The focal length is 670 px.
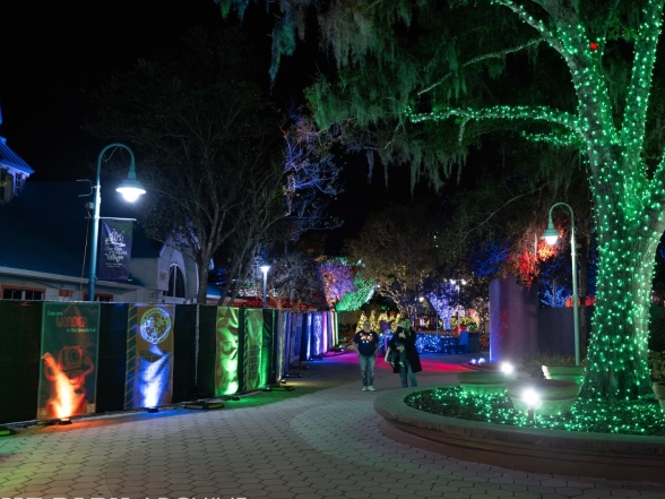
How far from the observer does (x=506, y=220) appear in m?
19.5

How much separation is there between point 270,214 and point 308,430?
607 inches

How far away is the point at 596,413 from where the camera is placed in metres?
9.44

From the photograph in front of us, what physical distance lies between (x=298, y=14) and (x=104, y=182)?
2464 centimetres

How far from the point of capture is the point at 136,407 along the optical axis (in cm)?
1275

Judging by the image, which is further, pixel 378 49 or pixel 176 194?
pixel 176 194

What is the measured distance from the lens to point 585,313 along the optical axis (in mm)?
21535

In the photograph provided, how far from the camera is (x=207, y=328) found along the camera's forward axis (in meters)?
14.6

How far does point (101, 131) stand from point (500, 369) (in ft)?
53.1

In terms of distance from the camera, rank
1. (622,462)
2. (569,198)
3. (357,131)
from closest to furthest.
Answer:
1. (622,462)
2. (357,131)
3. (569,198)

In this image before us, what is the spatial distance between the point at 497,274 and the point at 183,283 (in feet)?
63.3

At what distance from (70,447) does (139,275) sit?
23.6 meters

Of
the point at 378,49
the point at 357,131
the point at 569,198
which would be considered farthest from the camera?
the point at 569,198

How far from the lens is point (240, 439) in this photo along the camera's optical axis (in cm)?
1001

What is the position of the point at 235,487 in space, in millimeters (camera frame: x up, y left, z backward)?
(-2488, 1009, -7086)

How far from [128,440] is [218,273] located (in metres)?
38.5

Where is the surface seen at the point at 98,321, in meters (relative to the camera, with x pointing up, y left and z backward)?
(-1.30, 4.19, -12.18)

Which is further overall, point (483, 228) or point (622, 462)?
point (483, 228)

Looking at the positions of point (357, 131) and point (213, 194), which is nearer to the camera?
point (357, 131)

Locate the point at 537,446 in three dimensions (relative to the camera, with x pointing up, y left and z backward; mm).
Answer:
(-2267, -2368, -7650)

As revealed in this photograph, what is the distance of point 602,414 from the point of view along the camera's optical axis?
935 centimetres

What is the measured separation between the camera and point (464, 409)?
10.5 metres

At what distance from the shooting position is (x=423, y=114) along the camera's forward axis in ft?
40.4
